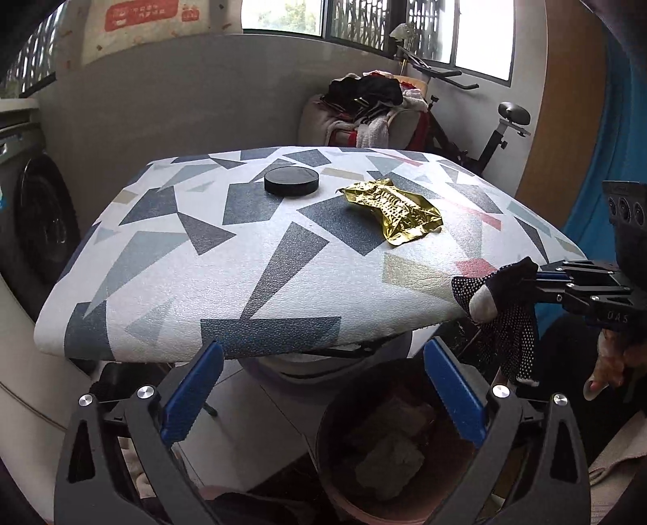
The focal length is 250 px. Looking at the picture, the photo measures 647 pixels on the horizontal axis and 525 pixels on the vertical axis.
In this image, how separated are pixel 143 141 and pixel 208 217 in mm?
916

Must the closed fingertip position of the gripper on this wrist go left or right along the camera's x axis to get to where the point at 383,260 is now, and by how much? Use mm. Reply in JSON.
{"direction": "right", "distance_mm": 67}

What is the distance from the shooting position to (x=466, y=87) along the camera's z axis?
110.1 cm

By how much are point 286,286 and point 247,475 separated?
53.2 centimetres

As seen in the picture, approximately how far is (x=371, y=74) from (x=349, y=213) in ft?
3.891

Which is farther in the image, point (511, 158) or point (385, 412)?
point (511, 158)

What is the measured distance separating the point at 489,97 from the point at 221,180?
1695mm

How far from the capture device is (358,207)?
1.166ft

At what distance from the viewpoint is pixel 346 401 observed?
0.306 m

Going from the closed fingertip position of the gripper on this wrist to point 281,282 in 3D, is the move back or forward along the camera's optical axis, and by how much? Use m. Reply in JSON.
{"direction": "forward", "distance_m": 0.101}

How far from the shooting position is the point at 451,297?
0.232 m

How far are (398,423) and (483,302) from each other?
0.324 m

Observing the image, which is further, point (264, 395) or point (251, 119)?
point (251, 119)

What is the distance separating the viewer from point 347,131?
42.77 inches

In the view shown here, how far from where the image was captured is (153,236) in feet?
0.911

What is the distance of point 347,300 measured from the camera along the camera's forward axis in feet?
0.720

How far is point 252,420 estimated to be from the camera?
533 millimetres

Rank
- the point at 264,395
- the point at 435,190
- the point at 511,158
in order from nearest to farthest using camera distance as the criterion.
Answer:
1. the point at 435,190
2. the point at 264,395
3. the point at 511,158

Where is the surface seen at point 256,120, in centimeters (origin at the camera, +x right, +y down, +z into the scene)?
(-33.7, -76.4, 109.3)

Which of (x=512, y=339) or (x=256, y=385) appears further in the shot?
(x=256, y=385)

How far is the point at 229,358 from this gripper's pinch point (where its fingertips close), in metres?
0.096

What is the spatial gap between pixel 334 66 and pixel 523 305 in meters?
1.590

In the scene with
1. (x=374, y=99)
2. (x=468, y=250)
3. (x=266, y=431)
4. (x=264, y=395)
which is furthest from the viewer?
(x=374, y=99)

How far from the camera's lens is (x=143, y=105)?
26.60 inches

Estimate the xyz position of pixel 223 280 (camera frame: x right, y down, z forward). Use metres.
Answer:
(-0.095, 0.012, 0.228)

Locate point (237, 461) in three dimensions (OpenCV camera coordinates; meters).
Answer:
(-0.203, 0.468, 0.444)

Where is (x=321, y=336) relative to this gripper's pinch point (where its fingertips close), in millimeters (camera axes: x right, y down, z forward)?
(0, 20, 66)
